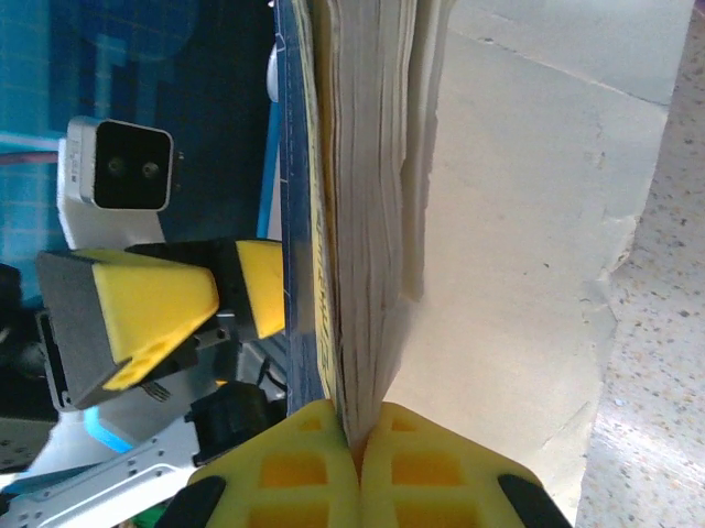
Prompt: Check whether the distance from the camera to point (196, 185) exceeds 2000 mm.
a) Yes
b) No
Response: b)

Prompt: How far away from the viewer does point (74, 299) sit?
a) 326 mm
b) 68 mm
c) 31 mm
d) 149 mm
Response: d)

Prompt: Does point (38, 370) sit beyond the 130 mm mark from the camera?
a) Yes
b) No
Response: a)

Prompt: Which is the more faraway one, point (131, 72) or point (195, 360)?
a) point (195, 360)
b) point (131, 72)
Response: b)

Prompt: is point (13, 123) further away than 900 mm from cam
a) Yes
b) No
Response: b)

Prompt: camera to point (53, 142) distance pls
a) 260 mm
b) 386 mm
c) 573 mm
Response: c)

